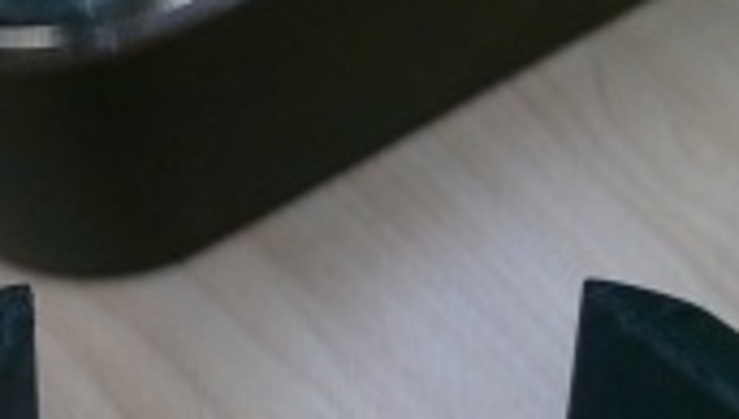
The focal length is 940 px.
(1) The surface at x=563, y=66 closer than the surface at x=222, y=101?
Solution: no
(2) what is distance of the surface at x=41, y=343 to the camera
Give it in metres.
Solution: 0.174 meters
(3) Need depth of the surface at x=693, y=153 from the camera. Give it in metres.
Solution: 0.217 meters
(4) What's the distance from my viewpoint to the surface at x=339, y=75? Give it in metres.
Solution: 0.177 meters
